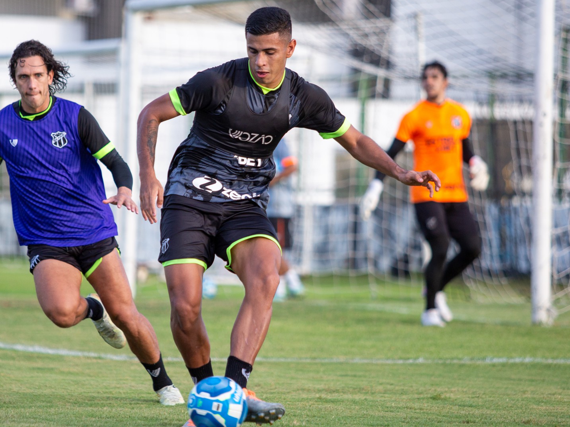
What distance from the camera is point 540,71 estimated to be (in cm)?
1675

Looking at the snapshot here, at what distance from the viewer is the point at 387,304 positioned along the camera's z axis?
2185 centimetres

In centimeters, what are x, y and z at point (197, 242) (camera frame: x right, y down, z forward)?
(-43, 14, 855)

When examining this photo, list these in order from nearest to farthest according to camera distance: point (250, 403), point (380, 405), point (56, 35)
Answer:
point (250, 403) < point (380, 405) < point (56, 35)

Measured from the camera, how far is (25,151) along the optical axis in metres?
9.71

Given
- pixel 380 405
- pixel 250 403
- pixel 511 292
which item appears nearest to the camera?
pixel 250 403

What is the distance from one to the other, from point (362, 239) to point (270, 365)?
18.9m

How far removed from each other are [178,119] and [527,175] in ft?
20.0

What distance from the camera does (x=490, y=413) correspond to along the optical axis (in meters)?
8.70

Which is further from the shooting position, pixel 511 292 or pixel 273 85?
pixel 511 292

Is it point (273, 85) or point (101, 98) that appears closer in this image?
point (273, 85)

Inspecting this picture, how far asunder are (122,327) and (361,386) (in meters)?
1.76

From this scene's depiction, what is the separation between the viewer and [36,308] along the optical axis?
19.5m

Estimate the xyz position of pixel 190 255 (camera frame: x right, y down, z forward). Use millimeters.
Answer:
(-458, 204, 8447)

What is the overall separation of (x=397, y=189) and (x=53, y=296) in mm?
22602

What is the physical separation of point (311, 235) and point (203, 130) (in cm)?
2242

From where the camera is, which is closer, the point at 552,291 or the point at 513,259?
the point at 552,291

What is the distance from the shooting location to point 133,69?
21.0m

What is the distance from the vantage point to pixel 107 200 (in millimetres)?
8783

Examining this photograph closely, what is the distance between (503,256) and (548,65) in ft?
34.6

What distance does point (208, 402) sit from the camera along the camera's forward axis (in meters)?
7.38

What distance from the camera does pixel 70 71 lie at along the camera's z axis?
42.0 m

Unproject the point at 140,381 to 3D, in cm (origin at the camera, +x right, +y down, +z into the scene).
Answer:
(-91, 106, 1099)
